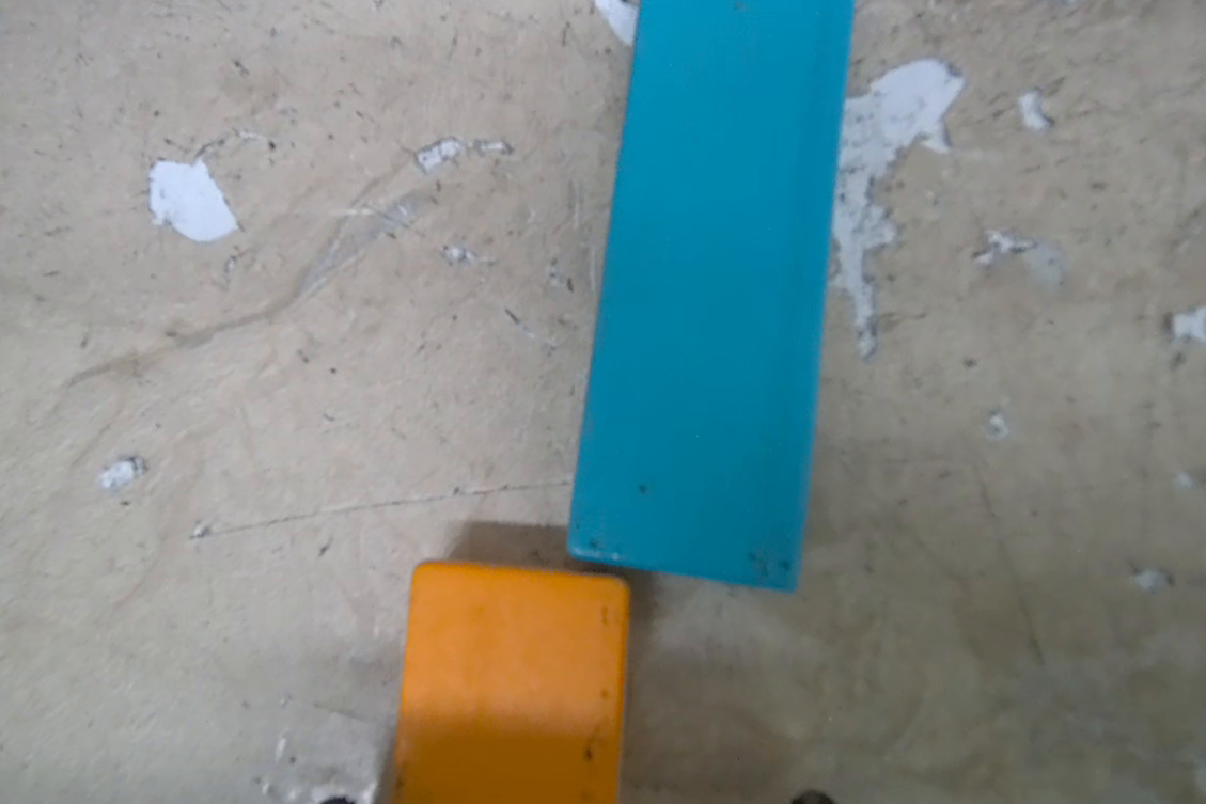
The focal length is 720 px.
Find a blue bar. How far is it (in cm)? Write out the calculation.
Location: (721, 234)
Opposite edges: (612, 220), (830, 241)
Span in pixels = √((830 − 612)² + (241 − 220)²) = 219 px
Real span ≈ 2.8 cm
Depth = focal length × real span / span in pixels = 720 × 2.8 / 219 = 9.2 cm
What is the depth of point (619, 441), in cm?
9.3
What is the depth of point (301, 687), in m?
0.107
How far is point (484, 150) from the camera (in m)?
0.115
